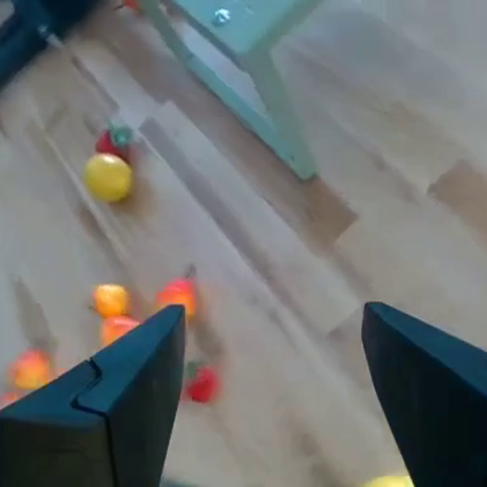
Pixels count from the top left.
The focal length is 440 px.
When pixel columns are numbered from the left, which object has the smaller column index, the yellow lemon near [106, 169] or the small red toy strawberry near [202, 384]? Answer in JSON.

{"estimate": "the yellow lemon"}

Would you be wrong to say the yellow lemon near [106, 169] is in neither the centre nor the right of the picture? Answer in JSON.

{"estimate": "no"}

